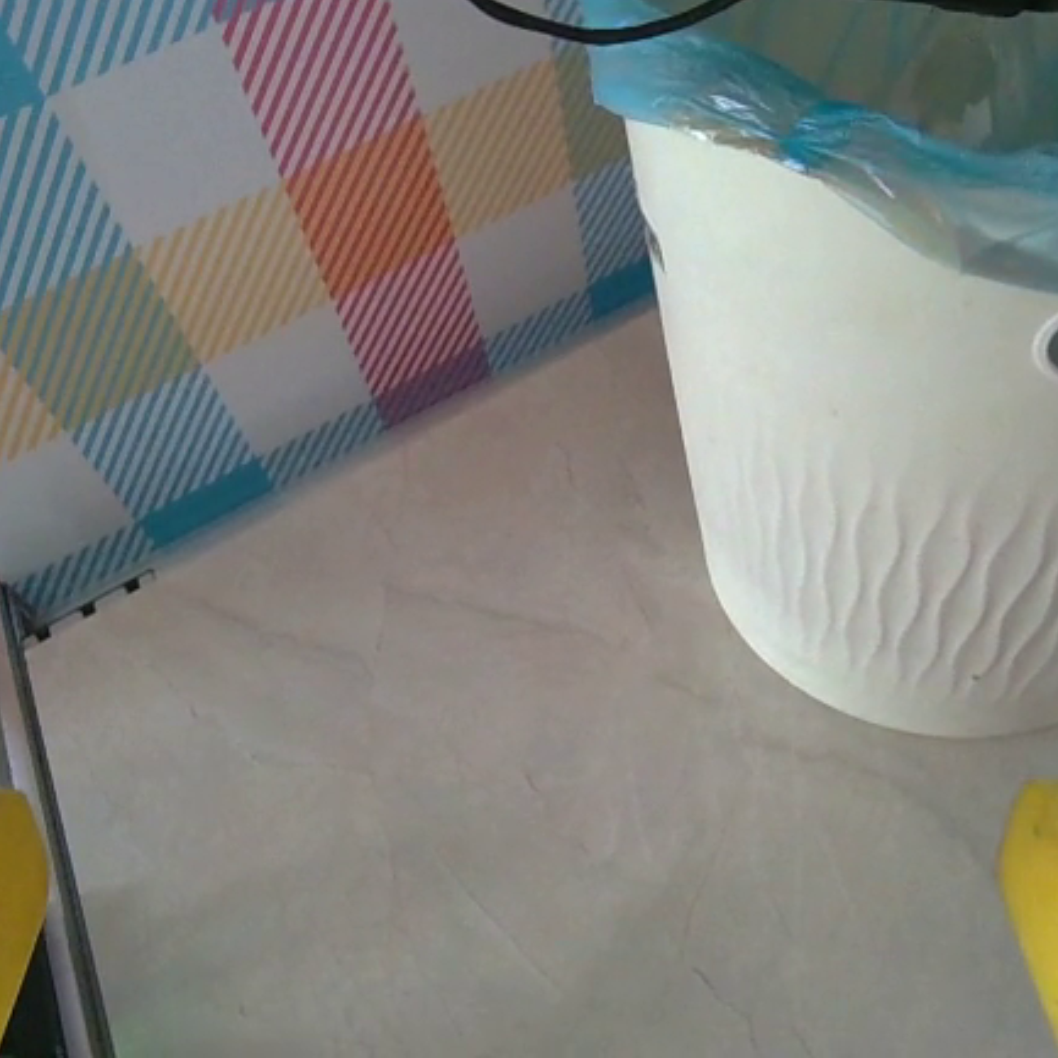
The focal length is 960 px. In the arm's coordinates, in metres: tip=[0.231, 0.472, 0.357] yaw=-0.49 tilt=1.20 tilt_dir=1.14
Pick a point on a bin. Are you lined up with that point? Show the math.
Bin: pixel (907, 499)
Where the gripper would land if lowered vertically: below the picture
Offset right in the picture ≈ 0.098 m
Offset up in the picture ≈ 0.152 m
Picture right, in the arm's axes = (cos(yaw), sin(yaw)) = (cos(-0.49), sin(-0.49)) = (0.882, -0.471)
Picture up, in the arm's axes = (-sin(yaw), cos(yaw)) = (0.471, 0.882)
Move = offset right · picture right + offset up · picture up = 0.098 · (0.882, -0.471) + 0.152 · (0.471, 0.882) = (0.158, 0.088) m
Target = tip + move = (0.231, 0.472) + (0.158, 0.088) = (0.389, 0.560) m
Length of the move = √(0.158² + 0.088²) = 0.181 m
Lined up (within 0.02 m)? 0.181 ≥ 0.02, so no
